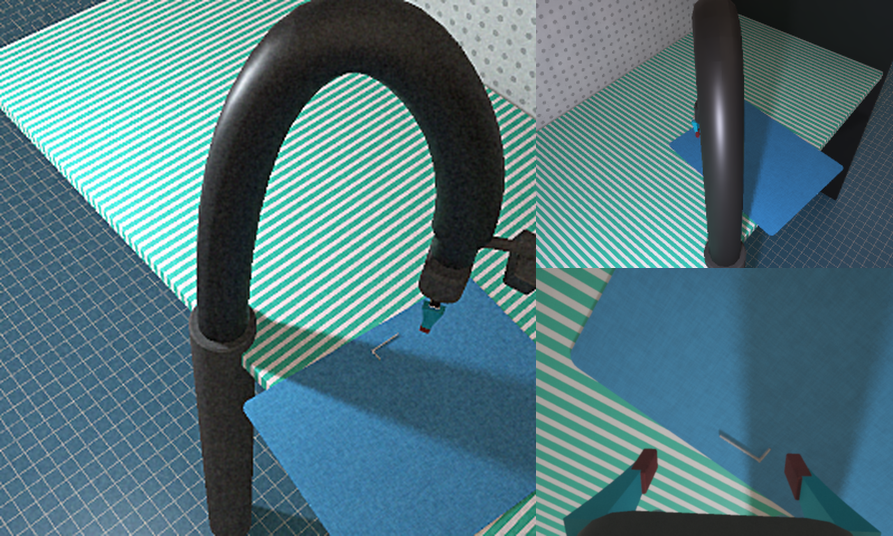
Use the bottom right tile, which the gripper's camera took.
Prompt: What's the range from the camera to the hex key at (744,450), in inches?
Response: The depth is 9.2 in.

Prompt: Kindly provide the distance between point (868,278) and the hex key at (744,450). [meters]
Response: Estimated: 0.167 m.

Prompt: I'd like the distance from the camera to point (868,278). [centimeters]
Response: Depth: 18.6 cm.

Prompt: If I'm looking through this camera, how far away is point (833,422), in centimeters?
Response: I'd estimate 22.3 cm.

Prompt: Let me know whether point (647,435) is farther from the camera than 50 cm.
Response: No.

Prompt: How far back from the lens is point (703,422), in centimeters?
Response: It's 23.0 cm away.

